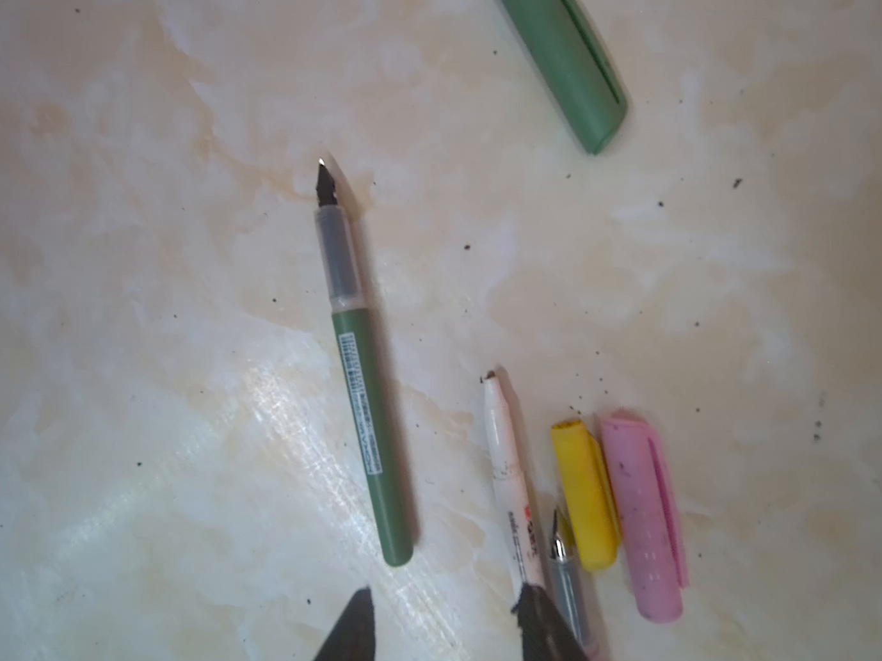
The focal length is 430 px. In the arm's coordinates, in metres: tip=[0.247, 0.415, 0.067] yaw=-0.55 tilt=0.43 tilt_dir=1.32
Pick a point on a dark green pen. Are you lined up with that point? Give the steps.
Dark green pen: at (352, 318)
Going straight down, the gripper lands at: (461, 515)
Gap right in the image ≈ -0.033 m
Gap up in the image ≈ 0.062 m
Image right, in the arm's axes = (cos(yaw), sin(yaw)) = (cos(-0.55), sin(-0.55)) = (0.853, -0.523)
Image up, in the arm's axes = (-sin(yaw), cos(yaw)) = (0.523, 0.853)
Move = gap right · image right + gap up · image up = -0.033 · (0.853, -0.523) + 0.062 · (0.523, 0.853) = (0.004, 0.070) m
Target = tip + move = (0.247, 0.415) + (0.004, 0.070) = (0.251, 0.485) m
Length of the move = √(0.004² + 0.070²) = 0.070 m
Lined up (within 0.02 m)? 0.070 ≥ 0.02, so no
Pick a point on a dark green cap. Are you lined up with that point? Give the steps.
Dark green cap: at (552, 25)
Going straight down, the gripper lands at: (461, 515)
Gap right in the image ≈ 0.026 m
Gap up in the image ≈ 0.137 m
Image right, in the arm's axes = (cos(yaw), sin(yaw)) = (cos(-0.55), sin(-0.55)) = (0.853, -0.523)
Image up, in the arm's axes = (-sin(yaw), cos(yaw)) = (0.523, 0.853)
Move = gap right · image right + gap up · image up = 0.026 · (0.853, -0.523) + 0.137 · (0.523, 0.853) = (0.094, 0.103) m
Target = tip + move = (0.247, 0.415) + (0.094, 0.103) = (0.341, 0.518) m
Length of the move = √(0.094² + 0.103²) = 0.139 m
Lined up (within 0.02 m)? 0.139 ≥ 0.02, so no
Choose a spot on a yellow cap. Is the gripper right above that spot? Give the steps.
Yellow cap: at (578, 452)
Going straight down, the gripper lands at: (461, 515)
Gap right in the image ≈ 0.036 m
Gap up in the image ≈ 0.024 m
Image right, in the arm's axes = (cos(yaw), sin(yaw)) = (cos(-0.55), sin(-0.55)) = (0.853, -0.523)
Image up, in the arm's axes = (-sin(yaw), cos(yaw)) = (0.523, 0.853)
Move = gap right · image right + gap up · image up = 0.036 · (0.853, -0.523) + 0.024 · (0.523, 0.853) = (0.043, 0.002) m
Target = tip + move = (0.247, 0.415) + (0.043, 0.002) = (0.290, 0.417) m
Length of the move = √(0.043² + 0.002²) = 0.043 m
Lined up (within 0.02 m)? 0.043 ≥ 0.02, so no
